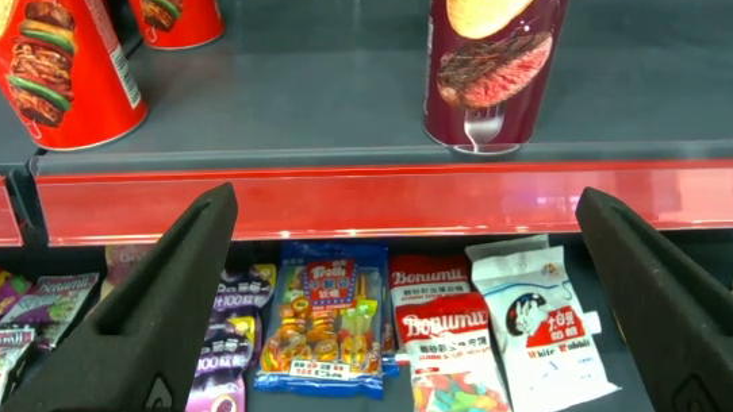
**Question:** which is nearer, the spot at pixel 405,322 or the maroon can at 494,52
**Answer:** The maroon can at 494,52

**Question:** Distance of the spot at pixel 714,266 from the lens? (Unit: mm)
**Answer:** Roughly 684 millimeters

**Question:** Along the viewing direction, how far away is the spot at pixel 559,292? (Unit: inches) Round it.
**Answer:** Roughly 24 inches

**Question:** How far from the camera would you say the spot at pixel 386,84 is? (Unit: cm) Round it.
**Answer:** Roughly 31 centimeters

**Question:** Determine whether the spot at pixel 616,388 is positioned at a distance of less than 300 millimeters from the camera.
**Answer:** No

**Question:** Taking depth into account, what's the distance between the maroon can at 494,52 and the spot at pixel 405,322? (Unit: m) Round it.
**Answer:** Roughly 0.45 meters

